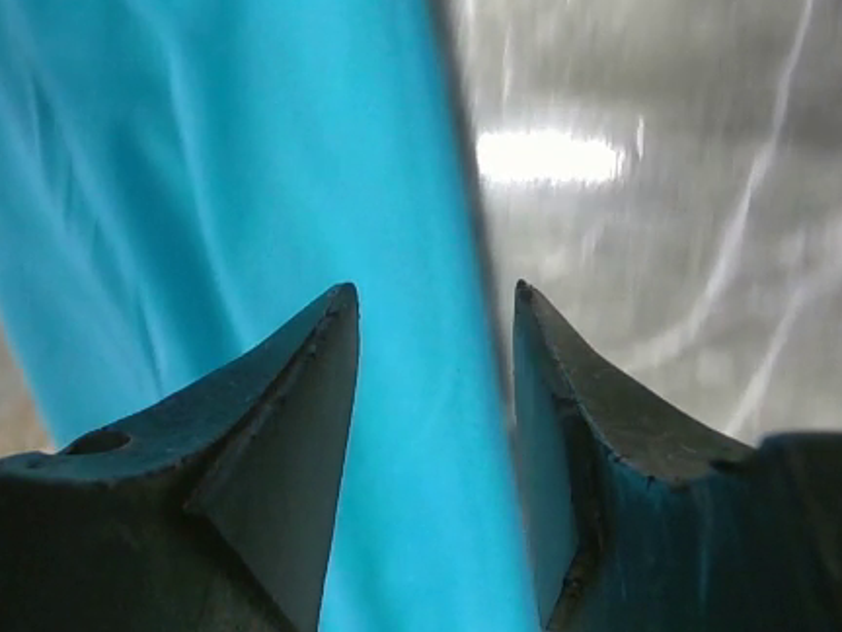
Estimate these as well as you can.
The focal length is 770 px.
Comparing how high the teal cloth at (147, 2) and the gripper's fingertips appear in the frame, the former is higher.
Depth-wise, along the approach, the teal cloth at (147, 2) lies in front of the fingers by 3.5 inches.
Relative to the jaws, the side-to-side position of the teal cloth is 3.1 inches left.
